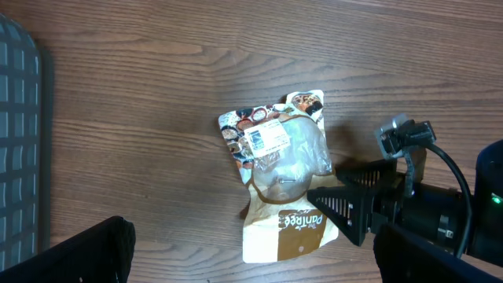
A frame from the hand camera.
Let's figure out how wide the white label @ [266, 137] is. ~49 mm
